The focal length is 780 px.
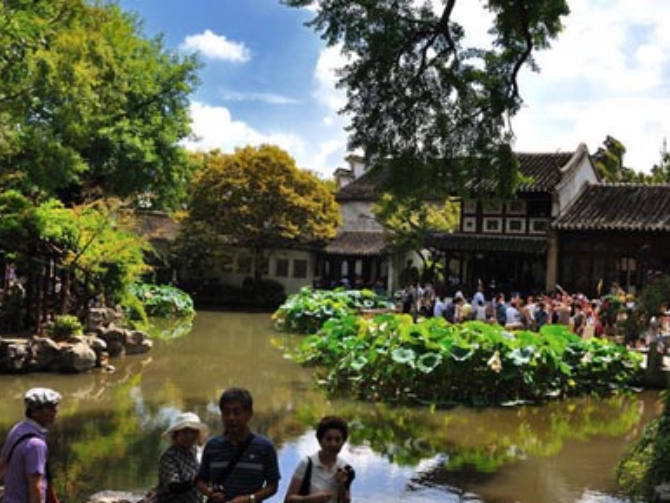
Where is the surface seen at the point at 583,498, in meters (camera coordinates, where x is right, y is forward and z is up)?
(2.40, 7.46, -2.38)

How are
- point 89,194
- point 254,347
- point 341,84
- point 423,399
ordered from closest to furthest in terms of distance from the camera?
point 341,84
point 423,399
point 254,347
point 89,194

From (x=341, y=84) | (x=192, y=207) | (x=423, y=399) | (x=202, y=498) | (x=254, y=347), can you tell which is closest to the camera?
(x=202, y=498)

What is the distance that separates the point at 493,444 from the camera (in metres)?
9.58

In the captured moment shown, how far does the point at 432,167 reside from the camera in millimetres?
8414

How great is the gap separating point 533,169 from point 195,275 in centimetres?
1419

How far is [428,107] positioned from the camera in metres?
8.27

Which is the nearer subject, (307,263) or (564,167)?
(564,167)

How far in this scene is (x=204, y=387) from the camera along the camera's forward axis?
13159mm

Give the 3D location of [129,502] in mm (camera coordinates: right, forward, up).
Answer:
(-1512, 5887, -1849)

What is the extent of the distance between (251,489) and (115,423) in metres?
6.96

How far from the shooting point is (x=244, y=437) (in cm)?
381

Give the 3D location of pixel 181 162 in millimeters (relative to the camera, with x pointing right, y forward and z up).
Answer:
(-5259, 27060, 3063)

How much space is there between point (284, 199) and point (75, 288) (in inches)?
484

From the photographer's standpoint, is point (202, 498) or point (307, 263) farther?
point (307, 263)

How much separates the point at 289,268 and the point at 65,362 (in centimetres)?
1905

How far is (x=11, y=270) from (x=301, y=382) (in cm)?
1050

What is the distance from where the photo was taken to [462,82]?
329 inches

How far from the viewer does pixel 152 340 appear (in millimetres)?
19093

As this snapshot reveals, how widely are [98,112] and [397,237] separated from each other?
12809 mm

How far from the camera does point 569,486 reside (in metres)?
7.89

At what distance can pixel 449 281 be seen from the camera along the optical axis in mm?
29580

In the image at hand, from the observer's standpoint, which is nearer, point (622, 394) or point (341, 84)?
point (341, 84)
